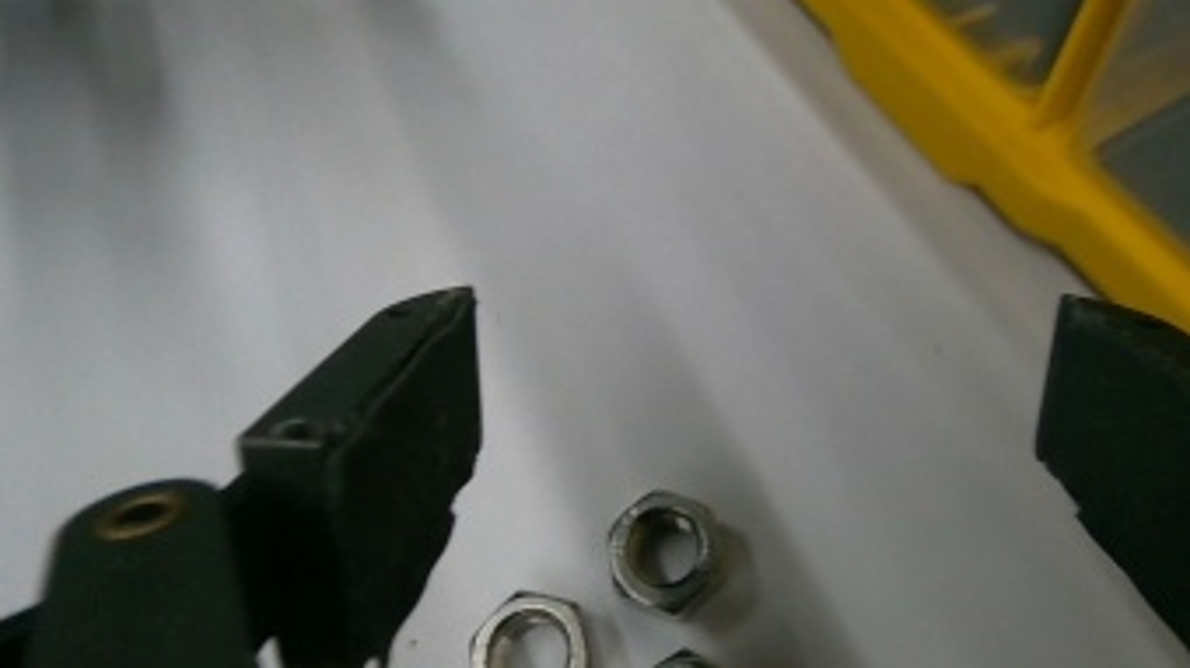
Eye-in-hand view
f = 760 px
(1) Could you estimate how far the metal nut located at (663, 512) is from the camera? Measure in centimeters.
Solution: 15.1 cm
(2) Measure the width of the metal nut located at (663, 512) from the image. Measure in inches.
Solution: 0.9 in
